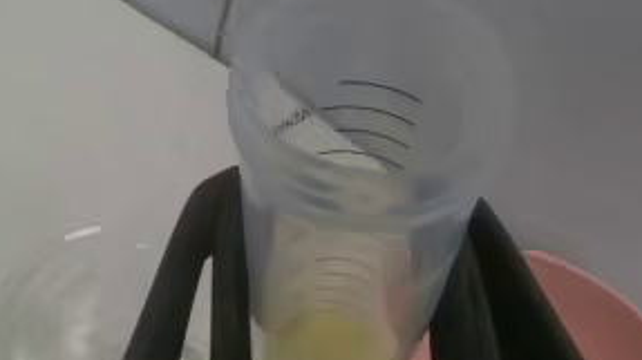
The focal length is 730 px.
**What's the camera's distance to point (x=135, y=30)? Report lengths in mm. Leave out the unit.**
414

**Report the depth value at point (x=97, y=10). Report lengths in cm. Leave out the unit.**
41.6

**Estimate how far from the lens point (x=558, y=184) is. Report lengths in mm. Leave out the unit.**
360

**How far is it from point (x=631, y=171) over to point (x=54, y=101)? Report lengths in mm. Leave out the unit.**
280

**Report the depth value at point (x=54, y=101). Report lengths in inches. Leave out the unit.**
14.5

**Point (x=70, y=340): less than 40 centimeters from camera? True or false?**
True.

